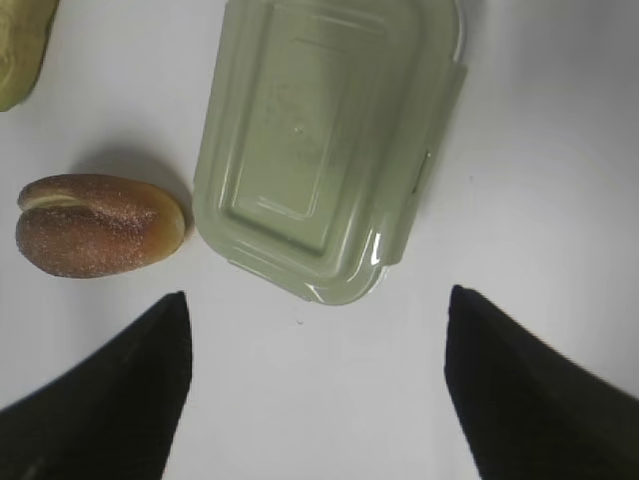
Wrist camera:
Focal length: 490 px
To be in line with the bread seen at <95, 225>, the fingertips should slide 12 centimetres to the left.
The camera sees the lunch box seen at <324, 140> at a depth of 20 centimetres.
For the fingertips to be even with the bread seen at <95, 225>, the arm must advance 15 centimetres.
The gripper's vertical error to the lunch box seen at <324, 140>, expressed in its own frame, is 2 centimetres up.
